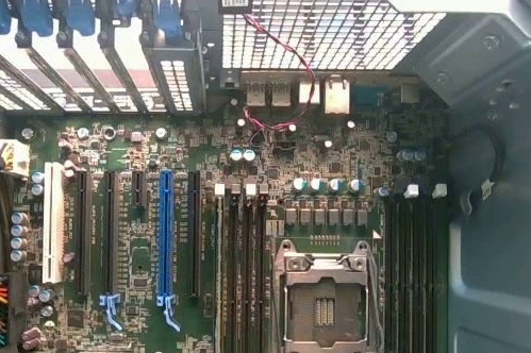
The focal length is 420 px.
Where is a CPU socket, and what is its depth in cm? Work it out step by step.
Position in the image: (325, 311)
Edge pixels: (273, 310), (378, 311)
Size in the image = √((378 - 273)² + (311 - 310)²) = 105 px
True size ≈ 7.7 cm
Depth = focal length × true size / size in the image = 420 × 7.7 / 105 = 30.8 cm
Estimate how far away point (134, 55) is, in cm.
21.7
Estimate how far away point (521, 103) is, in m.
0.233
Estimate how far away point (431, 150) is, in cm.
31.0
